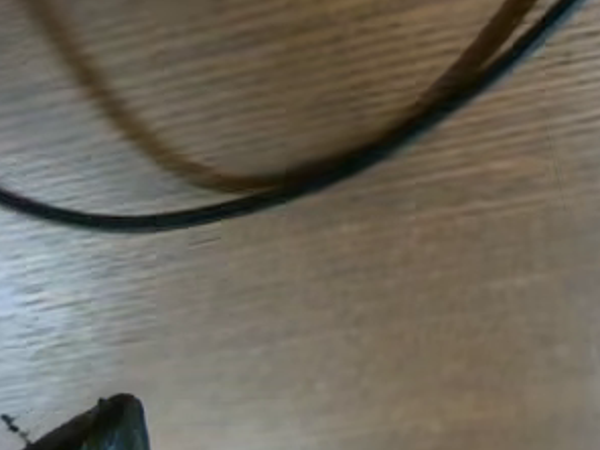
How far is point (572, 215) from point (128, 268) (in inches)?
3.81

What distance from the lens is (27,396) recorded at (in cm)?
18.1

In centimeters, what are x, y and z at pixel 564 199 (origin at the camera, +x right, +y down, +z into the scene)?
(5.4, -0.5, 12.7)

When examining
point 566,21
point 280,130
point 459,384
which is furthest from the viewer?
point 459,384

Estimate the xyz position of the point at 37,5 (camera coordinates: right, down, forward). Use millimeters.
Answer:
(-46, -39, 124)

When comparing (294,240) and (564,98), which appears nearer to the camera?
(564,98)

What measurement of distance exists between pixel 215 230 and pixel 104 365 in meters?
0.052

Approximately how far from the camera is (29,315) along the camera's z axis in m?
0.166

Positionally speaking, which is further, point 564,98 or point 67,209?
point 67,209

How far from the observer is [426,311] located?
148 mm

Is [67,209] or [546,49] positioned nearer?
[546,49]

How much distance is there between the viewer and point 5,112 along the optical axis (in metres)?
0.137

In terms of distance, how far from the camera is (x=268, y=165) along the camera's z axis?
5.27 inches

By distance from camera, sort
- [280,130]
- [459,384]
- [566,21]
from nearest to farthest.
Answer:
[566,21] → [280,130] → [459,384]

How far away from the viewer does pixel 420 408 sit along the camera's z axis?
0.164m

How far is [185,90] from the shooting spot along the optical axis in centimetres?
12.8

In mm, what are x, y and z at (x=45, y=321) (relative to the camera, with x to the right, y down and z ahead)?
(-58, 22, 166)

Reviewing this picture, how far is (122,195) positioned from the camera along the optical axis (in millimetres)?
143

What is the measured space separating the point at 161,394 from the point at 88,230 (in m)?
0.054

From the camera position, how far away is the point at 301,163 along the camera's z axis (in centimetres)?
13.2

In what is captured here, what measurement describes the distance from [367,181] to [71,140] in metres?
0.059

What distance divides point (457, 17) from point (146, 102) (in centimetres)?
6.1

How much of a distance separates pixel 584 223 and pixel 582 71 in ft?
0.110
